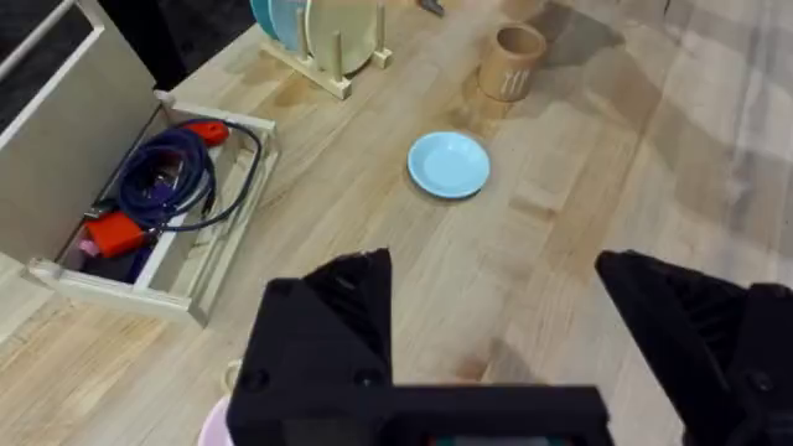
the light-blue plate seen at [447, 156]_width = 8 centimeters
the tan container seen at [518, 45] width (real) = 5 centimeters
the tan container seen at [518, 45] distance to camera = 49 centimeters
